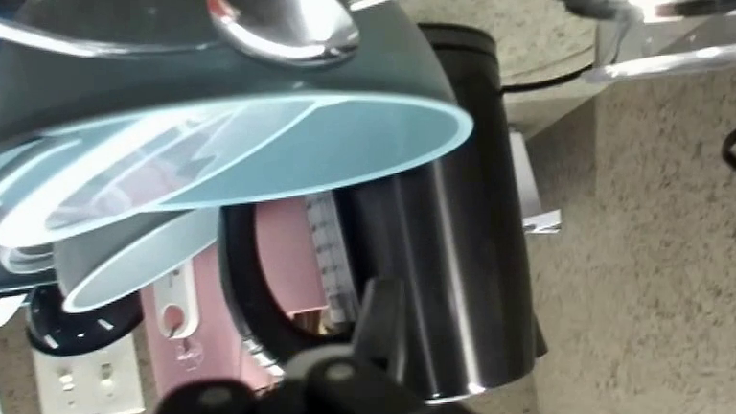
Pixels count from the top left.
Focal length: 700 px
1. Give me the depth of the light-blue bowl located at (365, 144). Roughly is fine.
42 cm from the camera.
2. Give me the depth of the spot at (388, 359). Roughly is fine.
13 cm from the camera.
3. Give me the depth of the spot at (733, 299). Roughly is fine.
53 cm from the camera.
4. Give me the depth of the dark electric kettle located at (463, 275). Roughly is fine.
47 cm from the camera.
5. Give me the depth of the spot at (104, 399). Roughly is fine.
95 cm from the camera.
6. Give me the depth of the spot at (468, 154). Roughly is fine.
47 cm from the camera.
